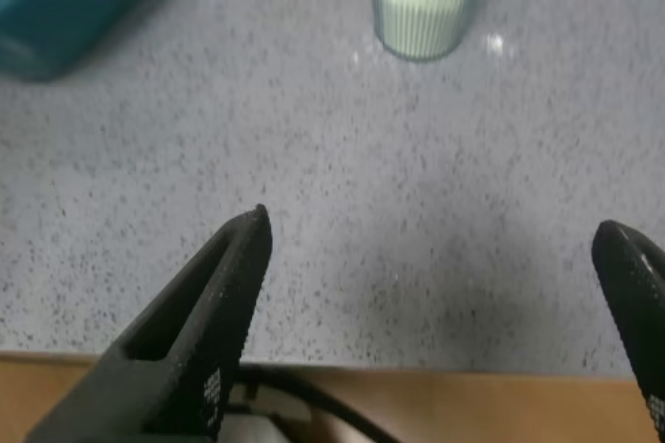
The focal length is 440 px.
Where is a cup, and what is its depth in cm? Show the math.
Position in the image: (425, 25)
Edge pixels: (375, 31), (465, 31)
Size in pixels = 465 - 375 = 90 px
True size ≈ 6.7 cm
Depth = focal length · true size / size in pixels = 440 · 6.7 / 90 = 32.8 cm
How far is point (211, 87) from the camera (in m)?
0.33
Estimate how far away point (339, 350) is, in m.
0.27
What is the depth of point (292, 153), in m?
0.31
